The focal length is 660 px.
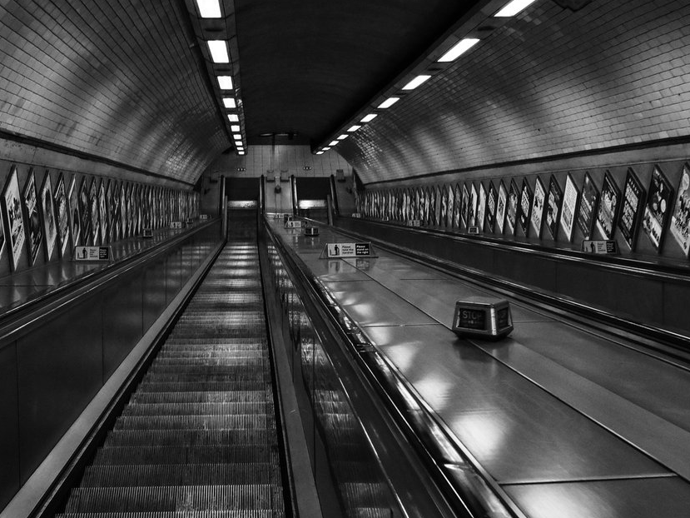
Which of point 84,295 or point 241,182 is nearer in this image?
point 84,295

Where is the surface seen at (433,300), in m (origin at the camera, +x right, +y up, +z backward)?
(0.60, -0.28, -4.55)

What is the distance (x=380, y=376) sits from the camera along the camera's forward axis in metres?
2.25

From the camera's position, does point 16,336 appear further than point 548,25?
No

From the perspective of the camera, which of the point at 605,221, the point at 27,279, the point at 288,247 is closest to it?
the point at 27,279

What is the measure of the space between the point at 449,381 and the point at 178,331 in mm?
7901

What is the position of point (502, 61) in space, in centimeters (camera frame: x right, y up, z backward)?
(247, 311, -1052)

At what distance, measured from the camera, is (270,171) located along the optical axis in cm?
3450

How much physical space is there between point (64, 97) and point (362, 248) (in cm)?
414

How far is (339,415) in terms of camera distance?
2684mm

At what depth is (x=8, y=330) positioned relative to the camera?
3770 millimetres

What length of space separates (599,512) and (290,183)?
111 feet

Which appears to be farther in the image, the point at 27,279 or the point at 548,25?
the point at 548,25

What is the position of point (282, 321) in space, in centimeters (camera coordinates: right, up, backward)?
(-74, -73, -773)

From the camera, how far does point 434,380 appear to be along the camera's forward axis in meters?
2.49

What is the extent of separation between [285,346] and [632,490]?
590 centimetres

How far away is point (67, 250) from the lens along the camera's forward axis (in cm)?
943

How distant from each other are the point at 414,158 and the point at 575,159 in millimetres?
9872

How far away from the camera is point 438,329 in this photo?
11.5 ft

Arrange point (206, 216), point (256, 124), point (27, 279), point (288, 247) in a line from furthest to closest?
1. point (206, 216)
2. point (256, 124)
3. point (288, 247)
4. point (27, 279)

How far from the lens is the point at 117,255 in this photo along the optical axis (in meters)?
8.70

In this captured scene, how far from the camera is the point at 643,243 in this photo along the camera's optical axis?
971 centimetres

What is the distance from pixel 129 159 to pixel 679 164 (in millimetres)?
10219
